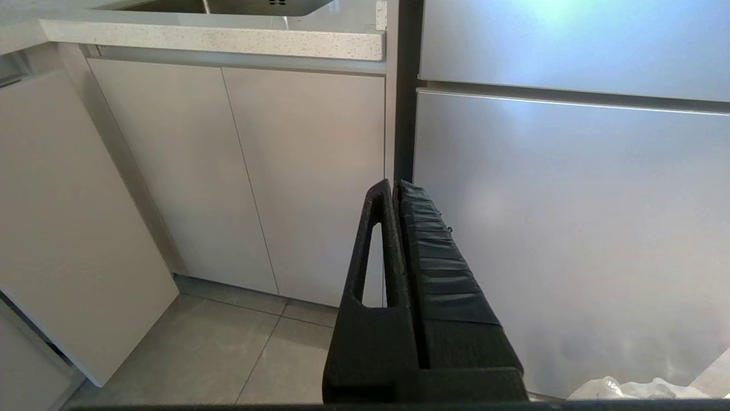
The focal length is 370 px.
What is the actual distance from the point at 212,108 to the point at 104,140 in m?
0.341

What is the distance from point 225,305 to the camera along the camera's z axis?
117.2 cm

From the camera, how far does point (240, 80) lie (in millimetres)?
680

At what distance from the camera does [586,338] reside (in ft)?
2.400

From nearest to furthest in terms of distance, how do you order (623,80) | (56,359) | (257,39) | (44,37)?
(623,80) < (257,39) < (44,37) < (56,359)

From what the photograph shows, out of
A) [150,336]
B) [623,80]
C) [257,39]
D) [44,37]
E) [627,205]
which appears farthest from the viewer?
[150,336]

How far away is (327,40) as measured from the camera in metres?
0.589

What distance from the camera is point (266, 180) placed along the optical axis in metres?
0.814

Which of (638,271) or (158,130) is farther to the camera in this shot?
(158,130)

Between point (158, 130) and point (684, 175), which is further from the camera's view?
point (158, 130)

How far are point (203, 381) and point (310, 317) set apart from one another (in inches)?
13.12

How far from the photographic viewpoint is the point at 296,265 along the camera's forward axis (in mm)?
969

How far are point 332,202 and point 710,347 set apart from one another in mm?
761

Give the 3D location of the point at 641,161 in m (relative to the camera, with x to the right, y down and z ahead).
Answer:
(0.382, -0.064, 0.496)

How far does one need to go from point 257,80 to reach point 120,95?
1.103ft

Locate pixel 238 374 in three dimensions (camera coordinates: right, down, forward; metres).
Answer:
(-0.341, 0.456, 1.000)

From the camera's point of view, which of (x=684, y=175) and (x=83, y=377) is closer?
(x=684, y=175)

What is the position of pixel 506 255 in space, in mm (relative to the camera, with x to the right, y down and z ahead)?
(260, 86, 663)

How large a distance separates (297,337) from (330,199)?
504 mm

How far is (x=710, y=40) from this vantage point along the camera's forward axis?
40.1cm

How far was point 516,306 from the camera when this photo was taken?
731 millimetres

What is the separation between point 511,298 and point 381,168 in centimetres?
36.6

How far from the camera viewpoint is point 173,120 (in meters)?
0.780
